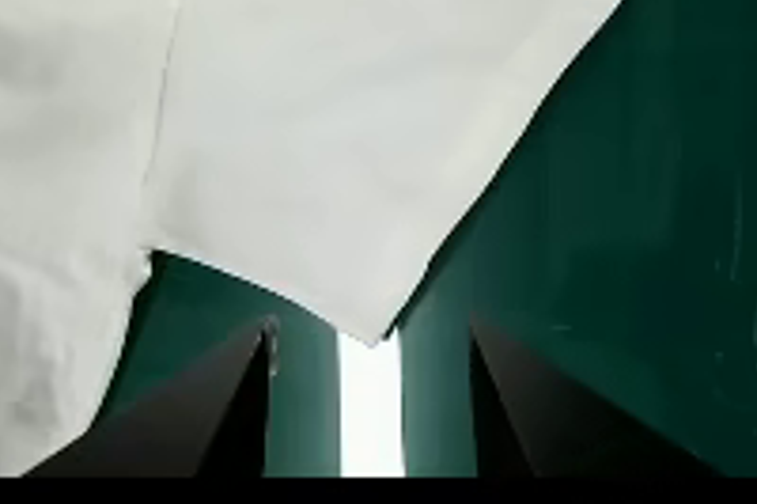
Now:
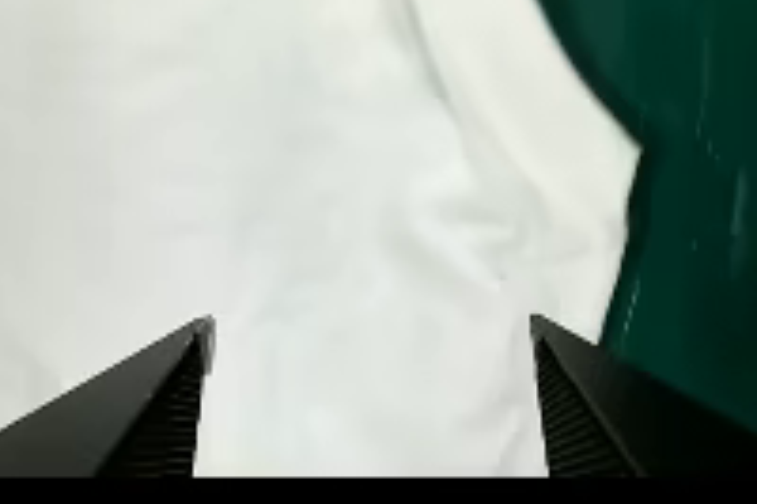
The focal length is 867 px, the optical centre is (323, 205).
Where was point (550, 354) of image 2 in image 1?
on the gripper
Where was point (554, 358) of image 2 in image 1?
on the gripper
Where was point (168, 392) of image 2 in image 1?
on the gripper
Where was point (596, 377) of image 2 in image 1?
on the gripper
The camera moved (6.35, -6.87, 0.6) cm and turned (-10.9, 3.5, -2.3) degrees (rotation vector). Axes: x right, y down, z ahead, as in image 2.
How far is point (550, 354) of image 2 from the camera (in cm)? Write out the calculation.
Match in image 1: it moves with the camera, so can't triangulate
Estimated depth ≈ 15.7 cm
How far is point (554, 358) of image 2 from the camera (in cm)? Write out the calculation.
Match in image 1: it moves with the camera, so can't triangulate
Estimated depth ≈ 15.3 cm
